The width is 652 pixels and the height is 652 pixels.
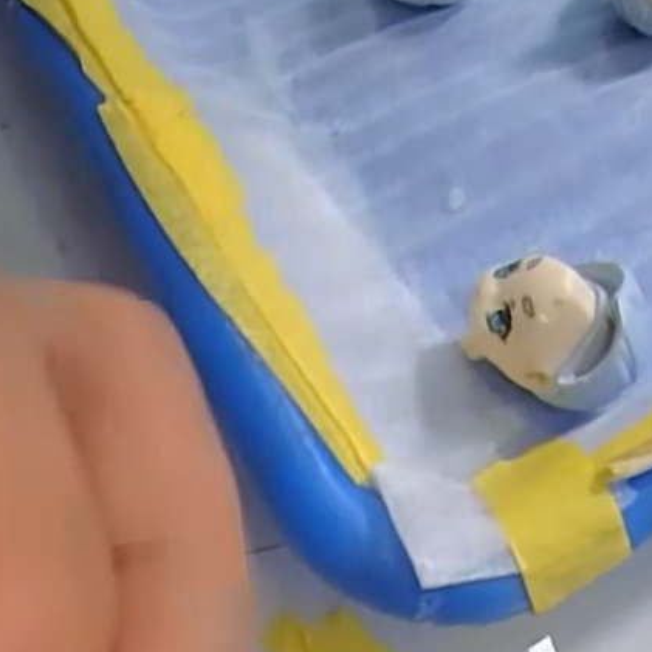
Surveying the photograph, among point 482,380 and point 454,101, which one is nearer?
point 482,380

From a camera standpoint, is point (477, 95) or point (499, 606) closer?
point (499, 606)

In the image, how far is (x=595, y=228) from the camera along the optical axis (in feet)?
0.563

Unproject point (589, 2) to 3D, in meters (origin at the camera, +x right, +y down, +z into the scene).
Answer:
(0.057, -0.071, 0.197)

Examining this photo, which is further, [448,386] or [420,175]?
[420,175]

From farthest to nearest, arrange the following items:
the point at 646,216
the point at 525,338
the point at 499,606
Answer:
the point at 646,216
the point at 525,338
the point at 499,606

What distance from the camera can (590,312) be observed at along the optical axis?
0.142 m

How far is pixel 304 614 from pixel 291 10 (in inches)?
4.86

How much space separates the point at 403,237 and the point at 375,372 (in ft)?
0.103

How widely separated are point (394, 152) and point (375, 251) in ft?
0.078

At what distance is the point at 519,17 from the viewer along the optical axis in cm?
19.3

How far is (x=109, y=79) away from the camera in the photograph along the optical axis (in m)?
0.158

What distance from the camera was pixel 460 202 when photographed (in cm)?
17.3

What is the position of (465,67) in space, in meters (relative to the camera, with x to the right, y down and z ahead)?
(0.028, -0.053, 0.187)

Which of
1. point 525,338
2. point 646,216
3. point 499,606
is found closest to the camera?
point 499,606

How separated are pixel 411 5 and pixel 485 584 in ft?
0.414

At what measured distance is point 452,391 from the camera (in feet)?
0.515

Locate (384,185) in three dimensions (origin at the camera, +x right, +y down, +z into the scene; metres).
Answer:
(0.011, -0.027, 0.177)

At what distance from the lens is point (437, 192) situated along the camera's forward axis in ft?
0.574

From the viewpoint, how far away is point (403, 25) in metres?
0.194

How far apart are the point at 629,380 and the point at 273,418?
0.180 ft

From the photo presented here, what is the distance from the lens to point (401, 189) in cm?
17.6

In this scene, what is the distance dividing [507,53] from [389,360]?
0.076 meters
